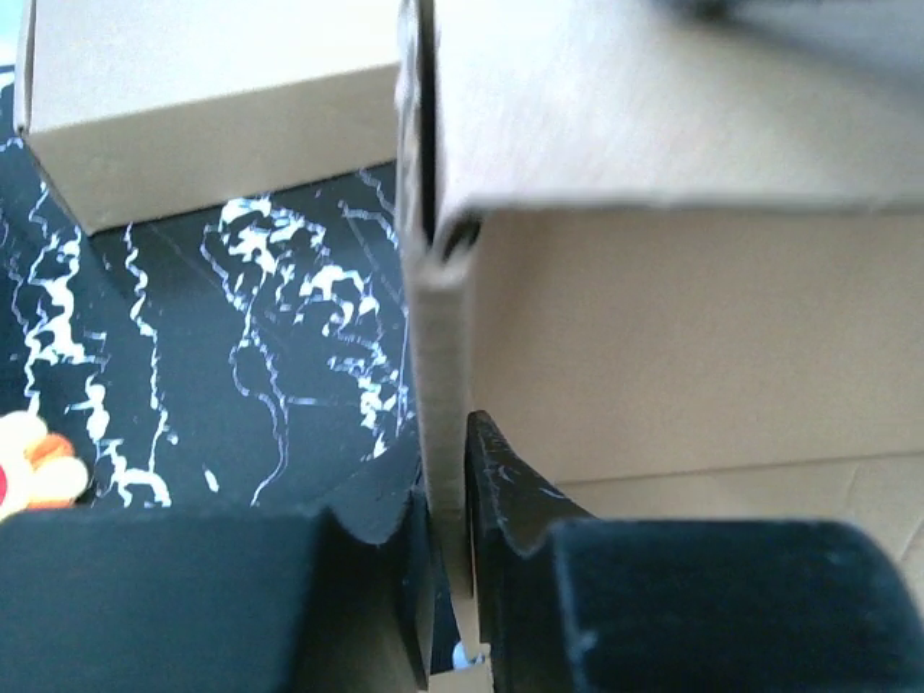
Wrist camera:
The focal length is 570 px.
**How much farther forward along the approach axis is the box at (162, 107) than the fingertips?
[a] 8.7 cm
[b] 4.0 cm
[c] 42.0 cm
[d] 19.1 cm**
d

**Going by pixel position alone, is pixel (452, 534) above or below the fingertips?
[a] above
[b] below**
b

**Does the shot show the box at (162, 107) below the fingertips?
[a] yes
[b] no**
b

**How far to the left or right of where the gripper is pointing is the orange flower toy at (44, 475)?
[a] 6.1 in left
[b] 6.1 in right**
a

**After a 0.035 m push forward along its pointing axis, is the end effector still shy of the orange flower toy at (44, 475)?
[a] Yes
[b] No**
b

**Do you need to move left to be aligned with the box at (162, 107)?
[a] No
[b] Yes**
b

